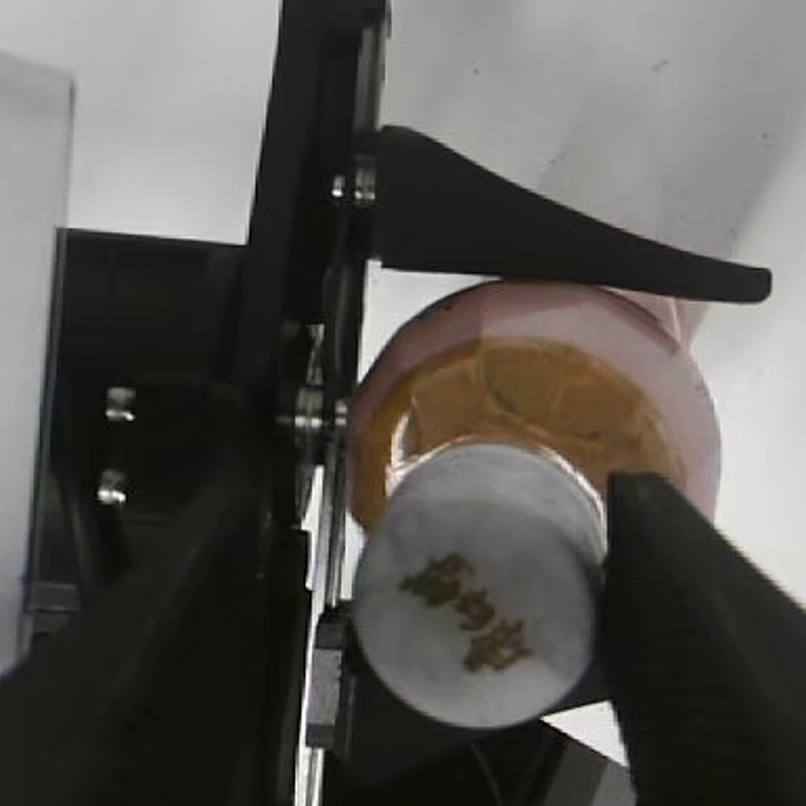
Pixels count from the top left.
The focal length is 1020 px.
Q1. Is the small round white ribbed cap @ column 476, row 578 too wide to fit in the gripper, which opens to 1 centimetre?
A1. yep

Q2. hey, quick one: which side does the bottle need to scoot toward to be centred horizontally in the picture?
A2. left

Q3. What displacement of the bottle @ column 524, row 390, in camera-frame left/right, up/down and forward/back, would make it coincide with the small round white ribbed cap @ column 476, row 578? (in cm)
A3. 1 to the left; 2 down; 4 back

